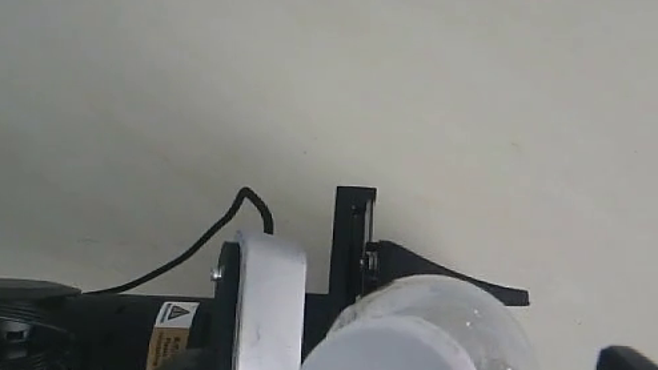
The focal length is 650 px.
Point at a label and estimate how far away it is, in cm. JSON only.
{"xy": [169, 336], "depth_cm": 27.7}
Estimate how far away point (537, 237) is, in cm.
37.3
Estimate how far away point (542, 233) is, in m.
0.37
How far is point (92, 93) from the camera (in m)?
0.47
